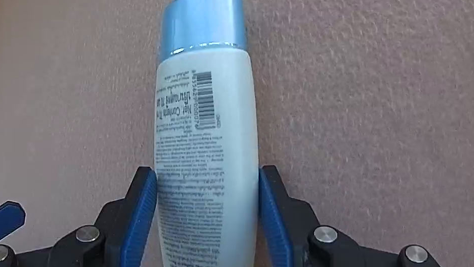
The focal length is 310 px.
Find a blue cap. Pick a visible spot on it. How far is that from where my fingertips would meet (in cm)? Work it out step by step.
Where the fingertips would meet: at (208, 180), depth ≈ 12.9 cm
Blue cap: at (202, 18), depth ≈ 12.6 cm
Ahead = object depth − fingertip depth = 12.6 − 12.9 = -0.3 cm
Right of the fingertips ≈ -0.2 cm
Down from the fingertips ≈ -6.8 cm
Straight-line distance = √(ahead² + right² + down²) = √((-0.3)² + (-0.2)² + (-6.8)²) = 6.8 cm
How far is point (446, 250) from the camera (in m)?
0.078
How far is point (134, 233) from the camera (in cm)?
8.2
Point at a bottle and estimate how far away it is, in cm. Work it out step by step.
Position in the image: (205, 119)
Opposite edges: (154, 158), (257, 156)
Span in the image = √((257 − 154)² + (158 − 156)²) = 103 px
True span ≈ 4.2 cm
Distance = focal length × true span / span in the image = 310 × 4.2 / 103 = 12.6 cm
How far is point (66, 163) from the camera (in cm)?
20.0
